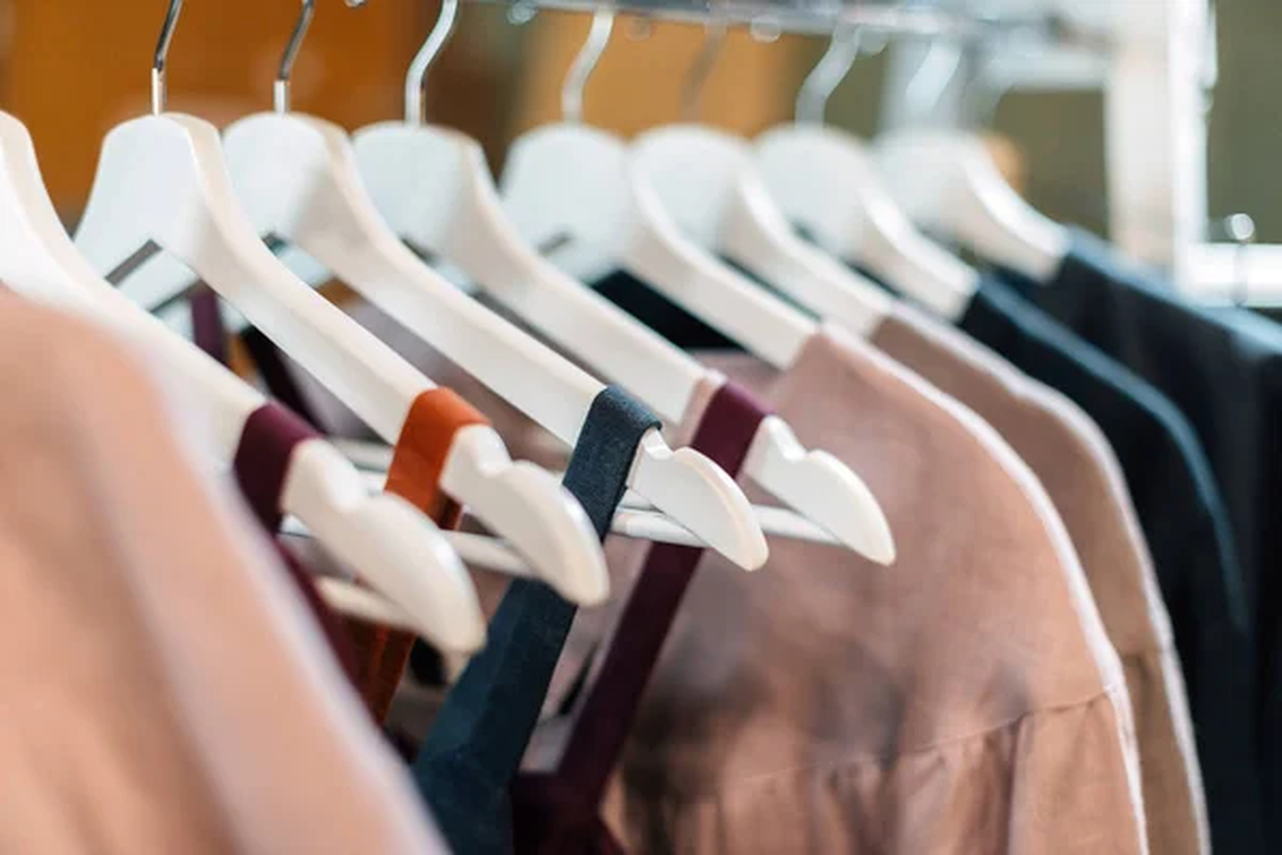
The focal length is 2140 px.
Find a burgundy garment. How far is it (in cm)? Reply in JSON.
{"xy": [268, 499], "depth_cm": 75.3}
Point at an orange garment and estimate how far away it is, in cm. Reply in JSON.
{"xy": [430, 501], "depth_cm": 79.3}
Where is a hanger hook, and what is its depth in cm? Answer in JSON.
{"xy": [586, 65], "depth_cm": 117.2}
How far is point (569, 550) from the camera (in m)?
0.741
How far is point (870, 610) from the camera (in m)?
0.942
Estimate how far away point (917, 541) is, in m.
0.925
